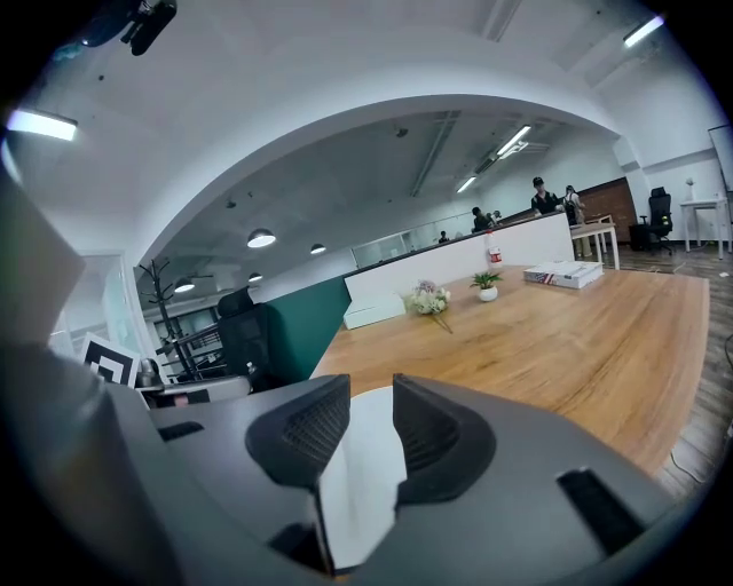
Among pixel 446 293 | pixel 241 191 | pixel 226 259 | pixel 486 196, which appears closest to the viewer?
pixel 446 293

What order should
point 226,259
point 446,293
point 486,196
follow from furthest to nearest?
point 486,196, point 226,259, point 446,293

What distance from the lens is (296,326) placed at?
107.5 cm

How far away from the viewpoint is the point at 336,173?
129.95 inches

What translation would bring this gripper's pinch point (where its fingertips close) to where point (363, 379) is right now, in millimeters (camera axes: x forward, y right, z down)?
(219, -7, 127)

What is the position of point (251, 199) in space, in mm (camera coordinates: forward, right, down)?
(2871, -2424, -1841)

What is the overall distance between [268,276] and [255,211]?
2530 mm

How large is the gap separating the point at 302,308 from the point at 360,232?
4.59 metres

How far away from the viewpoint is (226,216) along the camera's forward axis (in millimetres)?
2852

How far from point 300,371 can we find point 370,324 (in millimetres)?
800

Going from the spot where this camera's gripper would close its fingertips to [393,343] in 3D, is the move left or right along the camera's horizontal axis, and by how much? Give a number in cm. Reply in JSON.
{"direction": "right", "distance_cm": 6.7}

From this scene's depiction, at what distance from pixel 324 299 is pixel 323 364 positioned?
648 mm

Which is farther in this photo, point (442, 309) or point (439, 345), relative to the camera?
point (442, 309)

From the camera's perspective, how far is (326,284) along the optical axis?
104.4 centimetres

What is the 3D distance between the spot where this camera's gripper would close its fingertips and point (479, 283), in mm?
527

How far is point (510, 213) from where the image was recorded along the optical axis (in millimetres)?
4165

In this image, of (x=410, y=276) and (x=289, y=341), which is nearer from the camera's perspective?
(x=410, y=276)

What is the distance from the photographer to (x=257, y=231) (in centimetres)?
257.5

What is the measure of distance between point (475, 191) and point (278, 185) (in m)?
6.07

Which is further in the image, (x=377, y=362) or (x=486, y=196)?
(x=486, y=196)

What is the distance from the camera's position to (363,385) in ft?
1.01

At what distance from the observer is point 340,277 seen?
1037 millimetres

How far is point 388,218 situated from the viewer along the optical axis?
17.089ft

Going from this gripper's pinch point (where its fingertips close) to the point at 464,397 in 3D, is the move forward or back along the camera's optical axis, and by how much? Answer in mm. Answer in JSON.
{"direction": "back", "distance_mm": 40}

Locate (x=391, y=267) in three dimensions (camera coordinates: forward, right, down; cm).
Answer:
(94.9, 11.4, -12.7)

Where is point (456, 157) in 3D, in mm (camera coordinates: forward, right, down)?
(3635, 2270, -3522)

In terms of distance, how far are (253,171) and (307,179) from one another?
7.775 feet
